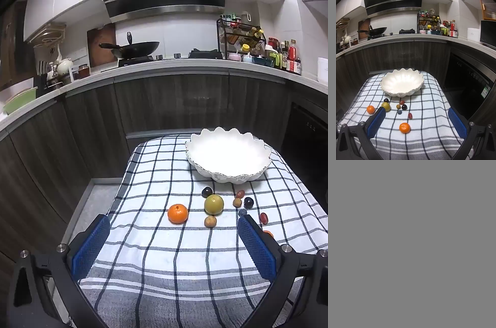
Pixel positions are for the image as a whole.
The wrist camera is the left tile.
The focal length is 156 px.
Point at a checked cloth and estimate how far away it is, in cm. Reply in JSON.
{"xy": [165, 254], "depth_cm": 28.6}
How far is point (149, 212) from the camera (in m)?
0.38
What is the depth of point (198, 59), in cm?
57.7
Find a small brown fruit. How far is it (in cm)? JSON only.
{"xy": [210, 221], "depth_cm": 32.4}
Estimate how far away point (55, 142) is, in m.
0.69
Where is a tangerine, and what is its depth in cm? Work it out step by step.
Pixel: (178, 213)
Endpoints: (167, 214), (188, 214)
Apparent size = 188 − 167 = 21 px
True size ≈ 4.7 cm
Depth = focal length × true size / apparent size = 156 × 4.7 / 21 = 34.9 cm
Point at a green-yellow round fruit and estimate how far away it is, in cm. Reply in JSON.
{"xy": [213, 204], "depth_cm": 34.2}
